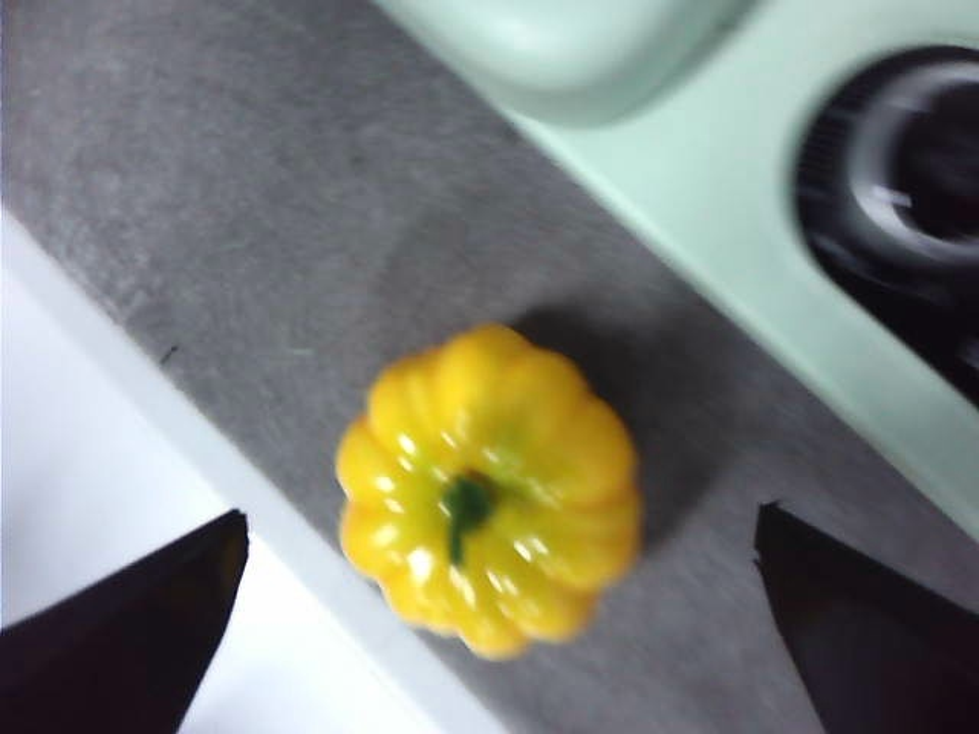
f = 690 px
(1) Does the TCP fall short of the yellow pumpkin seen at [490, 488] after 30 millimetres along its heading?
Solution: Yes.
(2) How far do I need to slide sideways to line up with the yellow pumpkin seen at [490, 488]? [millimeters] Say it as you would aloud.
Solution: Left: four millimetres.
